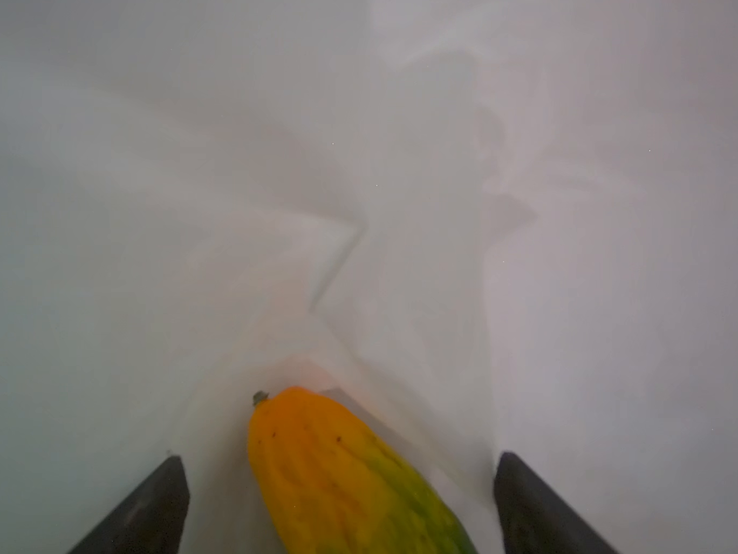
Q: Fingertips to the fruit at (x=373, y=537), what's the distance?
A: The fingertips are 18 mm from the fruit at (x=373, y=537).
